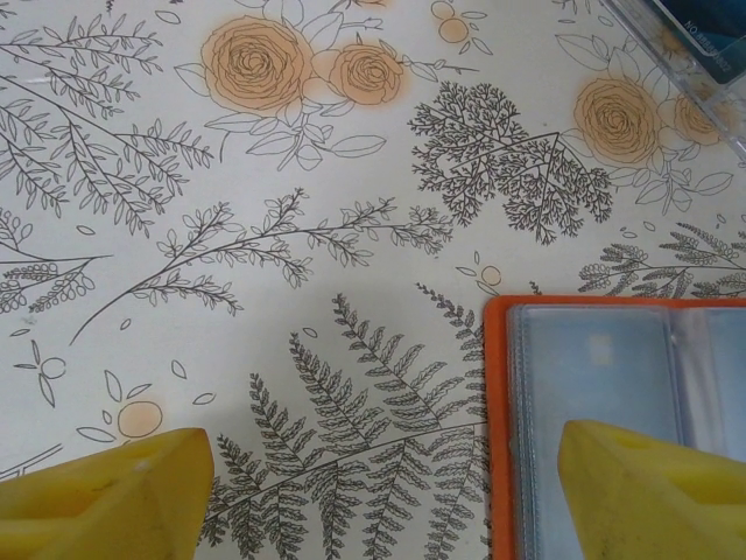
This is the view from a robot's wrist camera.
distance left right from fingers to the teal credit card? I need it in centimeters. Something like 13.9 centimetres to the right.
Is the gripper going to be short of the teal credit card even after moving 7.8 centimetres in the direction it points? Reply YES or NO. YES
